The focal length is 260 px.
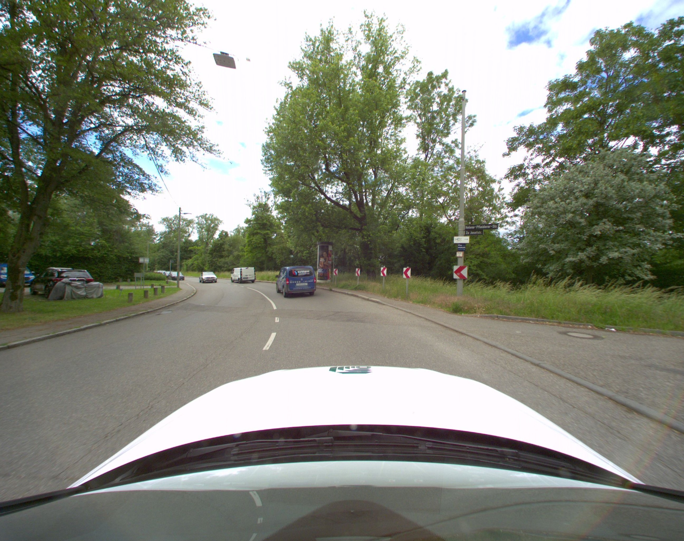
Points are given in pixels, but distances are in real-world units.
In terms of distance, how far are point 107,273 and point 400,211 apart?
30795 millimetres

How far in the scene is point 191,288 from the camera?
2691 centimetres

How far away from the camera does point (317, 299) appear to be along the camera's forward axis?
13.6 metres

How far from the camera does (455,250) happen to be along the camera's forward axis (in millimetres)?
19259

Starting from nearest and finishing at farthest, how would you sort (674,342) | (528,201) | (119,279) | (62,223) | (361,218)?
1. (674,342)
2. (62,223)
3. (528,201)
4. (361,218)
5. (119,279)

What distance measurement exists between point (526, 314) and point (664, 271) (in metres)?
14.8

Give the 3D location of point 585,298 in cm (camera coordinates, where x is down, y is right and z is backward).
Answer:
(88, 717, -767)

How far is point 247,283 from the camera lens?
31.8 m

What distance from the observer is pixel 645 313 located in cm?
689

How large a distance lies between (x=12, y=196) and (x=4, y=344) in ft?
33.5

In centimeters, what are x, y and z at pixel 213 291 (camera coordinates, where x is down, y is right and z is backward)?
(195, -1159, -2218)

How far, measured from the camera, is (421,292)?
1219 centimetres

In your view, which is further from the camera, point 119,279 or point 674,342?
point 119,279

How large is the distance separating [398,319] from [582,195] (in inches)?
382

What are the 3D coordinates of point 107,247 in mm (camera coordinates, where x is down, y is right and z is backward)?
(-2198, -25096, -26842)

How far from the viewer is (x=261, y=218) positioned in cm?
4734

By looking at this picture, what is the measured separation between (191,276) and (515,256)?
65082 mm

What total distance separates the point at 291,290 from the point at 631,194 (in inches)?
602

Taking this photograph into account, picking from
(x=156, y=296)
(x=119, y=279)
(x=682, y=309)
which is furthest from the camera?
(x=119, y=279)

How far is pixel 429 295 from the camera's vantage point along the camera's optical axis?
36.3 ft

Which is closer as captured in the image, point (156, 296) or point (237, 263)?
point (156, 296)

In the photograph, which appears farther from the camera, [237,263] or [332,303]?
[237,263]

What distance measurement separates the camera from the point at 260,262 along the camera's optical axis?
5052 centimetres
